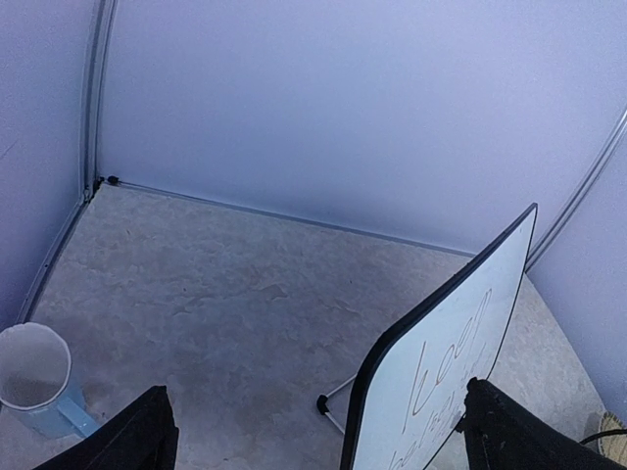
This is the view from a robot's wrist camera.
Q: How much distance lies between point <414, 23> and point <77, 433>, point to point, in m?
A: 0.716 m
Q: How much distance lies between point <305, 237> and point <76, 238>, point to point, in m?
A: 0.404 m
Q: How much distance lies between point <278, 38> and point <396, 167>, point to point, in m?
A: 0.343 m
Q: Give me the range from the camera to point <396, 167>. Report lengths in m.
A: 0.680 m
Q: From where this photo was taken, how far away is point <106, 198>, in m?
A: 0.536 m
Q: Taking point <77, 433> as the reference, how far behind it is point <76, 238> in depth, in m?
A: 0.219 m
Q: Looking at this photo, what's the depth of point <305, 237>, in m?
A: 0.653 m
